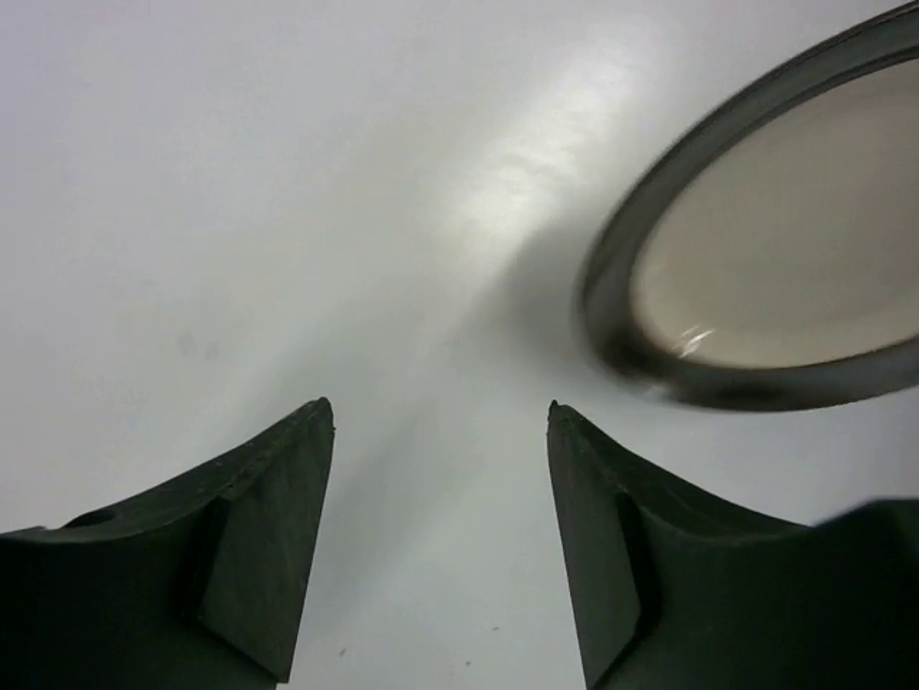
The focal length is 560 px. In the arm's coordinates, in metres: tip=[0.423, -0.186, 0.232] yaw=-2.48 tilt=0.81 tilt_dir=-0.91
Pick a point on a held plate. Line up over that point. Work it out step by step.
Held plate: at (783, 259)
Where the gripper would land: (454, 353)
Offset right in the image ≈ 0.145 m
Offset up in the image ≈ 0.049 m
Image right, in the arm's axes = (cos(yaw), sin(yaw)) = (cos(-2.48), sin(-2.48)) = (-0.789, -0.614)
Image up, in the arm's axes = (-sin(yaw), cos(yaw)) = (0.614, -0.789)
Move = offset right × image right + offset up × image up = 0.145 × (-0.789, -0.614) + 0.049 × (0.614, -0.789) = (-0.084, -0.128) m
New position = tip + move = (0.423, -0.186) + (-0.084, -0.128) = (0.339, -0.314) m
Distance to move = √((-0.084)² + (-0.128)²) = 0.153 m
Lined up before moving (within 0.02 m)? 0.153 ≥ 0.02, so no
